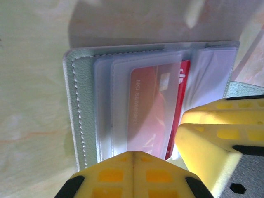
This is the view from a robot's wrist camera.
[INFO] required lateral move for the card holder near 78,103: Left
